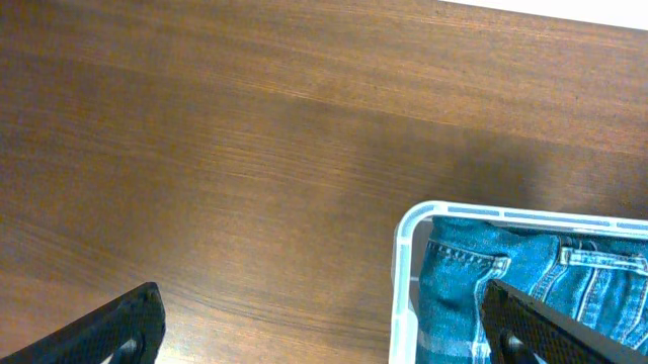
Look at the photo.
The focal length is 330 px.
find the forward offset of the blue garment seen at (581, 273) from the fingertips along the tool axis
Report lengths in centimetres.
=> Roughly 13.2 cm ahead of the tips.
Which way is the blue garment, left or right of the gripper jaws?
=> Right, as far as I can tell.
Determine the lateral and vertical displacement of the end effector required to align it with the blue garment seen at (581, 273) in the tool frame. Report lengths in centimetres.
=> Shift 20.6 cm right and 10.7 cm down.
